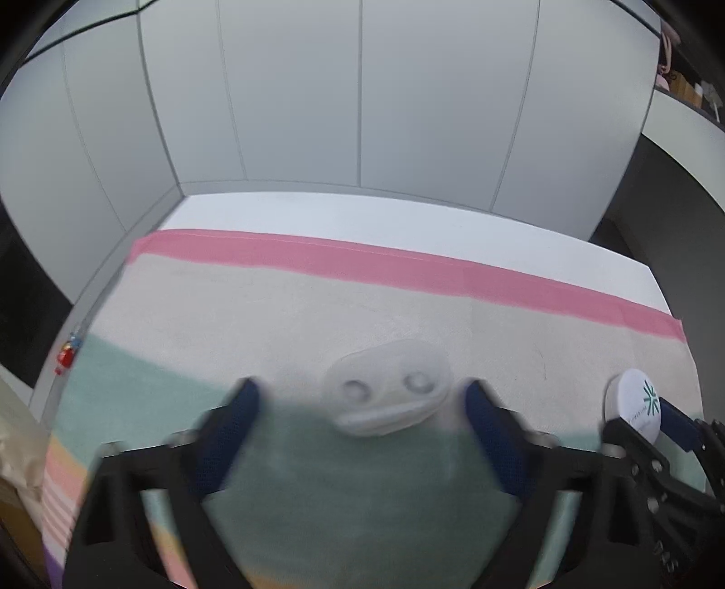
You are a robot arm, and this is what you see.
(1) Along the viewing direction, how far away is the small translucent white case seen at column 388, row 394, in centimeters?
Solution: 11.4 cm
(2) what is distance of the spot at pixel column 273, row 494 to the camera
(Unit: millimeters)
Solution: 95 mm
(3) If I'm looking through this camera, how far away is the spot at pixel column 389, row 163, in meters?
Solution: 0.809 m
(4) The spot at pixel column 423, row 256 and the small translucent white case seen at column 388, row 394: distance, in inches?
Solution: 3.8 in
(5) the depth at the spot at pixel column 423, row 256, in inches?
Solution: 6.9 in
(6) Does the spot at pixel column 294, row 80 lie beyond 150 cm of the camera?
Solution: no
